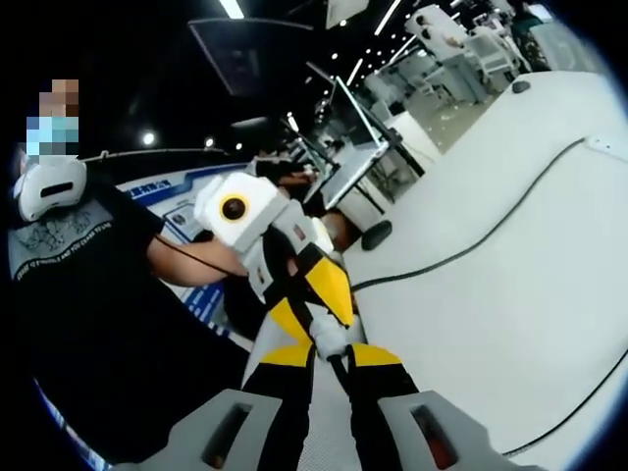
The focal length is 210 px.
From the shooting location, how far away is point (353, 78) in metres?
3.91

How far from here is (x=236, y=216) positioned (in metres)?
0.17

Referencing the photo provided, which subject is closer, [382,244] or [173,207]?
[382,244]

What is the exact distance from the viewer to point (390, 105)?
13.981 feet

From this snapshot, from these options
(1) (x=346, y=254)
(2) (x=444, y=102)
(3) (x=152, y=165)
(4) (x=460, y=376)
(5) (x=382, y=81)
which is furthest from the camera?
(5) (x=382, y=81)

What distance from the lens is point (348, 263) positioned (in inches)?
22.75

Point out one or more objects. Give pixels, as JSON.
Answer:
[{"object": "cable gland", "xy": [329, 339]}]

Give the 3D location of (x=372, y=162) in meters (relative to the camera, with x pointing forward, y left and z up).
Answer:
(0.542, -0.139, 0.229)

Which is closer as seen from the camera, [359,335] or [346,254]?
[359,335]

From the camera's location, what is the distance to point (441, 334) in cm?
23.0

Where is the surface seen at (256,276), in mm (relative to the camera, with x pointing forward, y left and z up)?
(185, 62, -30)

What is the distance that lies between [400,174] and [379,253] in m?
2.38

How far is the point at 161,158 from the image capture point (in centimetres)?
176.3

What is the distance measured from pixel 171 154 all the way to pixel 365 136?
8.462 ft

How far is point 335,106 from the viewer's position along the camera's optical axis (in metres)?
0.64

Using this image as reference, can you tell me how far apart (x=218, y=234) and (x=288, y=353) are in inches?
5.32

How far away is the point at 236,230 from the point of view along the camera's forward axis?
182 millimetres

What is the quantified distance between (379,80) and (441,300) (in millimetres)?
5771
